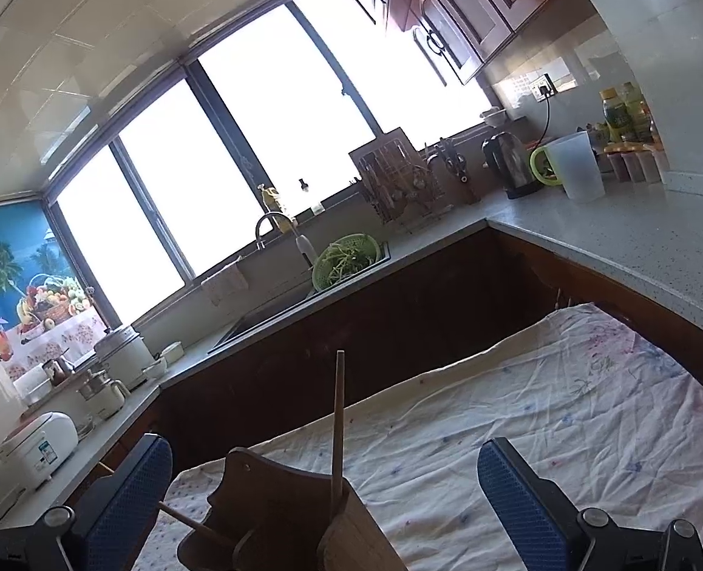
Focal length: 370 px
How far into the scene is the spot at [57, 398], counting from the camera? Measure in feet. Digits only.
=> 4.3
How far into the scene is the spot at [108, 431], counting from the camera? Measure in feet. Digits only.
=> 3.6
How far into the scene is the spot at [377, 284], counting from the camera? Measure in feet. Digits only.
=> 4.1
